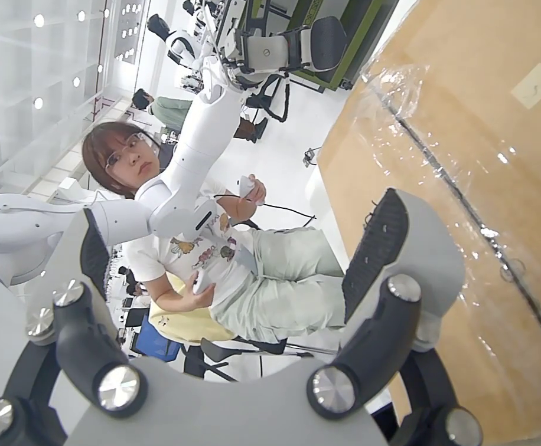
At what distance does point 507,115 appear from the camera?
16.3cm

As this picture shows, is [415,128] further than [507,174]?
Yes

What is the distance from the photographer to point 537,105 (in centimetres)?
14.8

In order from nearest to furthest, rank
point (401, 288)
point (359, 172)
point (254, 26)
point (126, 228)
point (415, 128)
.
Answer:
point (401, 288), point (415, 128), point (359, 172), point (254, 26), point (126, 228)

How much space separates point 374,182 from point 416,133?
0.058 m

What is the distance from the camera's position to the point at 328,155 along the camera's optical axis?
365mm

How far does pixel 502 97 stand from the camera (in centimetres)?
16.6

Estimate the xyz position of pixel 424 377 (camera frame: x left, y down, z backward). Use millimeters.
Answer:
(-39, 39, -77)

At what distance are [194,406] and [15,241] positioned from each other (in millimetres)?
475

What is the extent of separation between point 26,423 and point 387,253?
0.320ft

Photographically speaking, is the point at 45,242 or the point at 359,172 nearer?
the point at 359,172

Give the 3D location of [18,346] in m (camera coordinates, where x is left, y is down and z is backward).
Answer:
(0.264, 0.132, -0.269)

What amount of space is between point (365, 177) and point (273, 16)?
1.846m

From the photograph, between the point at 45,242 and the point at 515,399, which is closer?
the point at 515,399

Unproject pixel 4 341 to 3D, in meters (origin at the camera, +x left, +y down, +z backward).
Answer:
(0.271, 0.124, -0.258)

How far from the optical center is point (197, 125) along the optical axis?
0.492 metres

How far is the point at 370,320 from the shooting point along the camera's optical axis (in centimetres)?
7.3

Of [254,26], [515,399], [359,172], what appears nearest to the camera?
[515,399]

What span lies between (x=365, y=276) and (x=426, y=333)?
0.071 feet

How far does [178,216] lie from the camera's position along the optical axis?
0.580 m

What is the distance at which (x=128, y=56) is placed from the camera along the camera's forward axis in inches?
212.88

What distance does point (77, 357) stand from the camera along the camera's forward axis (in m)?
0.060

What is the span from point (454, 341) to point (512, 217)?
0.255 ft
